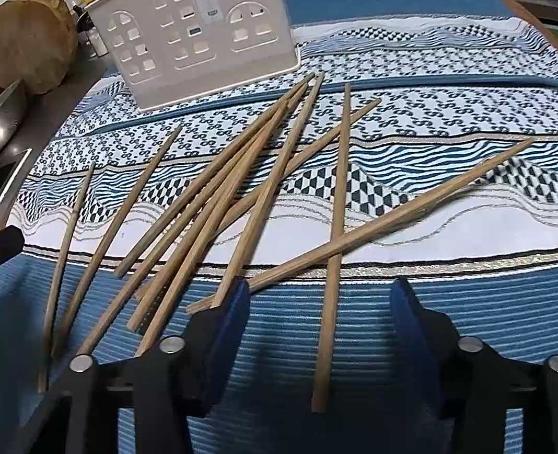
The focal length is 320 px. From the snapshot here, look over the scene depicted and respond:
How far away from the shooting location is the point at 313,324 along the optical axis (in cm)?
16.4

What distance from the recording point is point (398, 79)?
0.239 meters

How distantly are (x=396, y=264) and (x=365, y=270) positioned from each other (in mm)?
17

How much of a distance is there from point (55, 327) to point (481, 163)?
0.346 meters

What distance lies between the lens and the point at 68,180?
1.036 feet

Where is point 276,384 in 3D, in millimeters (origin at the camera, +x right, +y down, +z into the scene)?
(-3, 81, 152)

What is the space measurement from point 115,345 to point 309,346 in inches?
5.18

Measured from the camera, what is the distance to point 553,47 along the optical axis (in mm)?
205

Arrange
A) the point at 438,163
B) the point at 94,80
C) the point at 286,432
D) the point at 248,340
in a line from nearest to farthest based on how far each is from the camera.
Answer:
the point at 286,432, the point at 248,340, the point at 438,163, the point at 94,80

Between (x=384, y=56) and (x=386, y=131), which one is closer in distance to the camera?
(x=386, y=131)

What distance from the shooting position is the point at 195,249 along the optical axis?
0.199 metres

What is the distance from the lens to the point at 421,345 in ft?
0.270

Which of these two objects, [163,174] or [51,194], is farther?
[51,194]

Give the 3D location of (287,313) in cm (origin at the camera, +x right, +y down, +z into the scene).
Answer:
(0.4, 4.7, 17.1)

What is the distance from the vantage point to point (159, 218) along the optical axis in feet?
0.746

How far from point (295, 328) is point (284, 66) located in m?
0.244

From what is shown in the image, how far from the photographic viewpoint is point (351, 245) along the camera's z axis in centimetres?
17.7

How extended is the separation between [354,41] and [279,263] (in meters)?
0.263

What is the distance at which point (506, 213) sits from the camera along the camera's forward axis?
159 millimetres

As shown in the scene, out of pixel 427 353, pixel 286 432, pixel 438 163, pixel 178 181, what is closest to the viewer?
pixel 427 353

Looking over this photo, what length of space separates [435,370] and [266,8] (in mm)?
290

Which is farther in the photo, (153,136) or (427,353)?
(153,136)

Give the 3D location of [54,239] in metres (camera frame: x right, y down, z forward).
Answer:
(-0.227, 0.017, 0.267)
